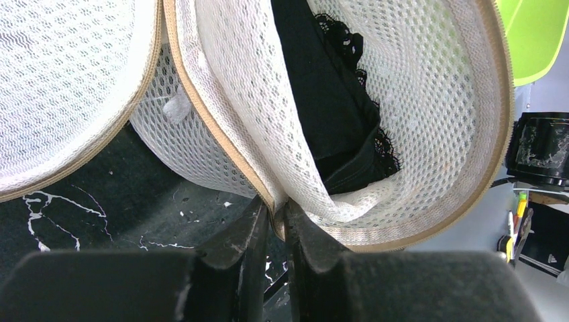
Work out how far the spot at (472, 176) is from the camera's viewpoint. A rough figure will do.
Depth: 0.13 meters.
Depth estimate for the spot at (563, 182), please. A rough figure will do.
0.32 meters, roughly.
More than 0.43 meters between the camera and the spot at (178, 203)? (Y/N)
N
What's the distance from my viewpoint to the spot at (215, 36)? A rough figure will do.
0.09 meters from the camera.
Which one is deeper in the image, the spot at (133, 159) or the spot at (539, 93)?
The spot at (539, 93) is further.
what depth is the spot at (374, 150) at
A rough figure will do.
Somewhere near 0.17 meters.
